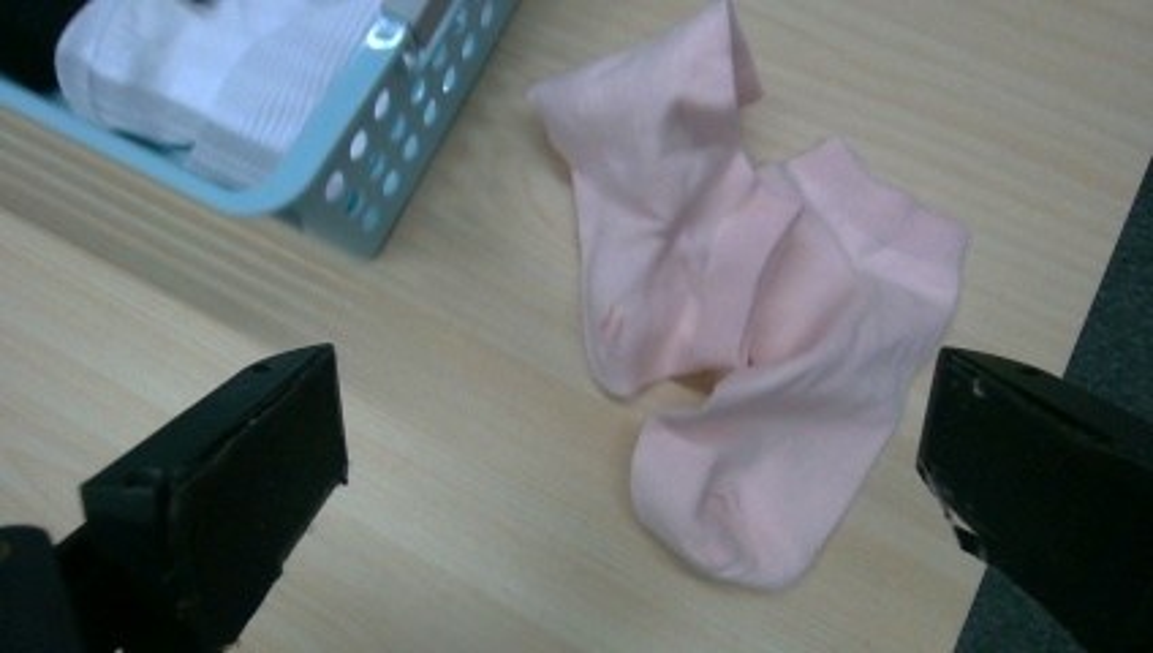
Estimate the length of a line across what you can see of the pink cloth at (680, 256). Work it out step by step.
True size: about 17.5 cm
Edges: (544, 124), (879, 451)
Size in pixels = sqrt((879 - 544)^2 + (451 - 124)^2) = 468 px
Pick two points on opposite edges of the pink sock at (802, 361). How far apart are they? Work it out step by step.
True size: about 15.6 cm
Edges: (706, 573), (881, 189)
Size in pixels = sqrt((881 - 706)^2 + (573 - 189)^2) = 422 px
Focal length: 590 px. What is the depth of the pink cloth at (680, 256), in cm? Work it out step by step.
Depth = focal length * true size / size in pixels = 590 * 17.5 / 468 = 22.1 cm
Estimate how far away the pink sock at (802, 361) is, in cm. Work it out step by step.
Depth = focal length * true size / size in pixels = 590 * 15.6 / 422 = 21.8 cm
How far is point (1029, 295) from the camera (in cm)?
21.7
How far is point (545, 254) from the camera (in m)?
0.23
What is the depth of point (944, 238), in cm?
22.2
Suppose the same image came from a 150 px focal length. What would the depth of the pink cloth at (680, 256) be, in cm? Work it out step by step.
Depth = focal length * true size / size in pixels = 150 * 17.5 / 468 = 5.6 cm
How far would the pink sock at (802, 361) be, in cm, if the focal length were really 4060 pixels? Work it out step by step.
Depth = focal length * true size / size in pixels = 4060 * 15.6 / 422 = 150.1 cm
